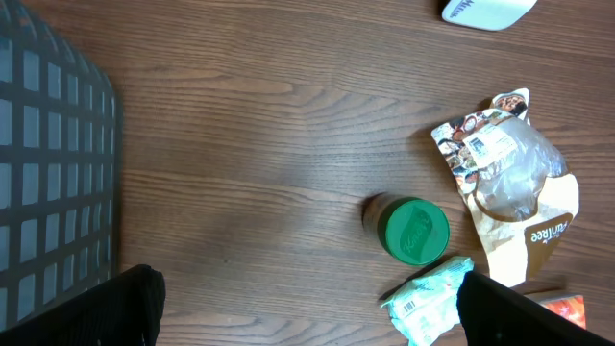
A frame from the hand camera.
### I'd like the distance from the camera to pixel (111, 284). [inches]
Pixel (111, 284) appears at a camera distance of 3.0 in.

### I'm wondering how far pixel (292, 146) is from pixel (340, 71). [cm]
The segment joining pixel (340, 71) and pixel (292, 146) has a length of 10.8 cm.

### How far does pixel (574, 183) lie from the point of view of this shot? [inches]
From the lens, pixel (574, 183) is about 13.9 in away.

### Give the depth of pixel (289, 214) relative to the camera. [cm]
Measured from the camera, pixel (289, 214) is 37.5 cm away.

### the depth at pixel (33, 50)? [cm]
The camera sees pixel (33, 50) at a depth of 19.1 cm.

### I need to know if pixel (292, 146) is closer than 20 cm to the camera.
No.

